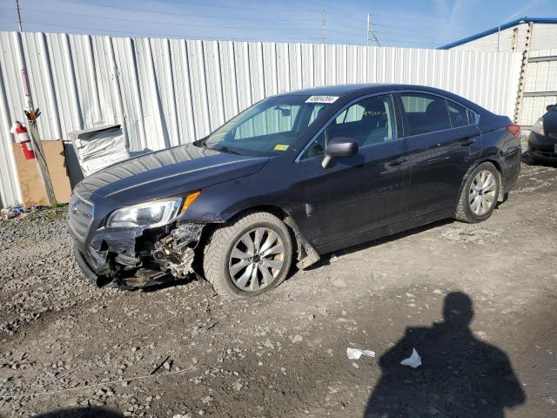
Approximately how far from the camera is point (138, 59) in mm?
7594

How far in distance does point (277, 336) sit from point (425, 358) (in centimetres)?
103

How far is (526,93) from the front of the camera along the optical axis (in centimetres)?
1438

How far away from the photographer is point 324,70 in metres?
9.83

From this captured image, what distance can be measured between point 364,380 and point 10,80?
22.5 ft

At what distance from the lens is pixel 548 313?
3305mm

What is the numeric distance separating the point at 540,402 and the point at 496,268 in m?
1.89

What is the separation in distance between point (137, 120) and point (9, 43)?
219 cm

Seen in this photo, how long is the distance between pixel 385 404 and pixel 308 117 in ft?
8.54

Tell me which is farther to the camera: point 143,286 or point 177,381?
point 143,286

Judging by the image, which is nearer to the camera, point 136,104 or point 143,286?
point 143,286

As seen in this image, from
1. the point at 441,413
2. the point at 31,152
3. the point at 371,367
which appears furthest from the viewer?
the point at 31,152

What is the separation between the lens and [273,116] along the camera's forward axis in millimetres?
4684

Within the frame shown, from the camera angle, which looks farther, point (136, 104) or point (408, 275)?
point (136, 104)

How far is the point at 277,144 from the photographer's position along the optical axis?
3.93 meters

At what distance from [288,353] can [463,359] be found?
1154 millimetres

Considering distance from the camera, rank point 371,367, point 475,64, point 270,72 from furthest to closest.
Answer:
point 475,64
point 270,72
point 371,367

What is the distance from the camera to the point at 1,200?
6.82 meters

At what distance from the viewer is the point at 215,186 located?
340 cm

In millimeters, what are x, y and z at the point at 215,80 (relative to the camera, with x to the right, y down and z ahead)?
(-1248, -2539, 8398)

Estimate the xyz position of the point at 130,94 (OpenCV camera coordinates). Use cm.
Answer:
(-264, -205, 761)

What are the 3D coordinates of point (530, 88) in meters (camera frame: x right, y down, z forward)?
(8.49, -4.06, 14.30)

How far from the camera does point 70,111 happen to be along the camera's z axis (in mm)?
7113
